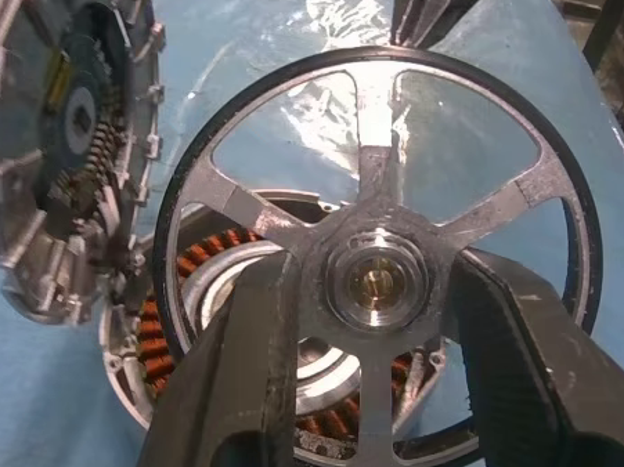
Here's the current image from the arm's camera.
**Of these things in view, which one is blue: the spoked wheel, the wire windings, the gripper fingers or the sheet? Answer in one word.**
Sheet

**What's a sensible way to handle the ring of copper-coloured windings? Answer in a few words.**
Gently, without scratching the wire

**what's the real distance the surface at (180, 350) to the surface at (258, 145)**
About 0.171 m.

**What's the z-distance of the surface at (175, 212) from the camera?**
About 0.097 m.

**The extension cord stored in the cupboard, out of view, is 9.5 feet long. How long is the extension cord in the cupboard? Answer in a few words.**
9.5 feet

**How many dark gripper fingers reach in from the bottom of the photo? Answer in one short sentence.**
There are two dark gripper fingers.

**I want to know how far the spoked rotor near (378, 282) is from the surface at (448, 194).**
About 0.169 m.

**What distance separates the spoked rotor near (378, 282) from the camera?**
About 0.093 m.

